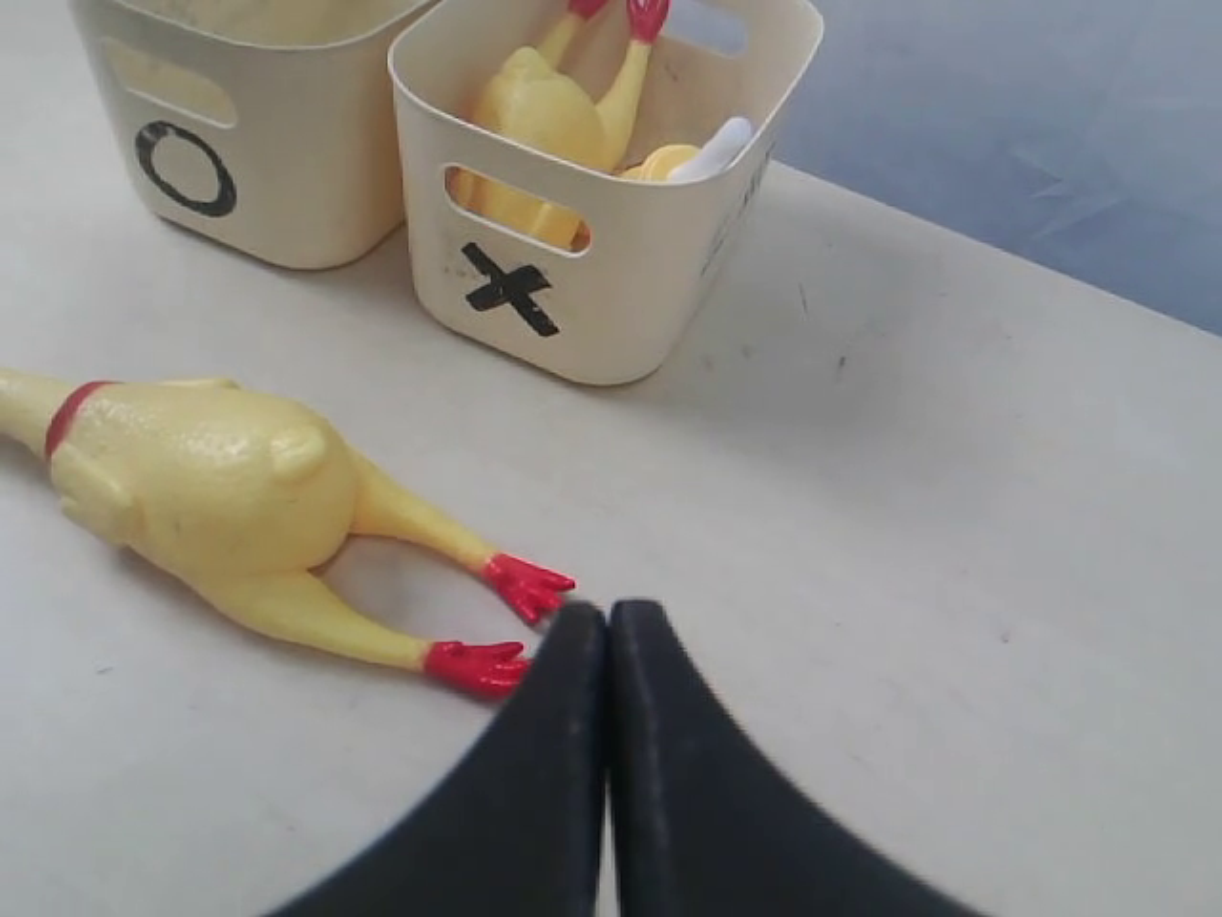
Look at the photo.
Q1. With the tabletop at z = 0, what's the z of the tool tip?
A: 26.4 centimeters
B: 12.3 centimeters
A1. A

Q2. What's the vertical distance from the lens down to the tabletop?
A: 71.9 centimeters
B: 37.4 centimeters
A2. B

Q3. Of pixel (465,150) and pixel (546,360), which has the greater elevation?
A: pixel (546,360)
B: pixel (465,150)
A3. B

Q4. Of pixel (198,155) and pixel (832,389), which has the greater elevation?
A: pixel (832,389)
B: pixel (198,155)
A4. B

